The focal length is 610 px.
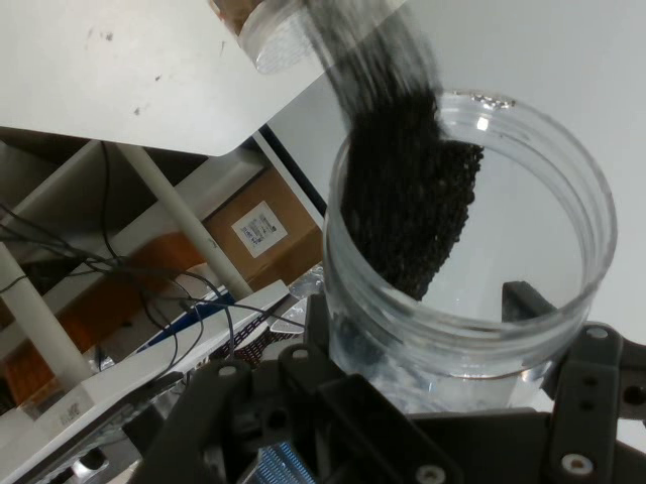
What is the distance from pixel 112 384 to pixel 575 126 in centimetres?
66.3

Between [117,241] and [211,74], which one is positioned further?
[117,241]

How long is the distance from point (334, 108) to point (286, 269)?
515mm

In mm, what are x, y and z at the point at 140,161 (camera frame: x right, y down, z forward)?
(-365, -159, 1222)

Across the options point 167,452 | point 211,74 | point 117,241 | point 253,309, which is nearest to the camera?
point 167,452

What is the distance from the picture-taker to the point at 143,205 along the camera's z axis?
58.53 inches

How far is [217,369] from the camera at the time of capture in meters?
0.135

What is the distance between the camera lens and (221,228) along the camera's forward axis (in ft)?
4.715

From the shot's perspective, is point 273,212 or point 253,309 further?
point 273,212

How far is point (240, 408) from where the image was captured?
0.132m

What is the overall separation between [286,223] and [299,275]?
0.403 ft

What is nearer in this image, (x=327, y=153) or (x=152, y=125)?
(x=152, y=125)

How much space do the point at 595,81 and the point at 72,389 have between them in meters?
0.733

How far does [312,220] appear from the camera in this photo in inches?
53.55

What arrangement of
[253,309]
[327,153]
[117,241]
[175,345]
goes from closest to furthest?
[175,345] < [327,153] < [253,309] < [117,241]

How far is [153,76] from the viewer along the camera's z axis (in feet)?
1.798

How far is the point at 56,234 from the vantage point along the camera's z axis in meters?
1.480

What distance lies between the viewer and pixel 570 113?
0.786 m

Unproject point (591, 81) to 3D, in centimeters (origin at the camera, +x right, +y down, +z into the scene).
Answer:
(32.9, -19.7, 75.7)

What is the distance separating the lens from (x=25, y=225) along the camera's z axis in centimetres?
137.0

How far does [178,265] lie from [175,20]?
85.6 cm

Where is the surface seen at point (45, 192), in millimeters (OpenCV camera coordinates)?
(-593, -106, 1314)

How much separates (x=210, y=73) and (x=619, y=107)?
0.492 m
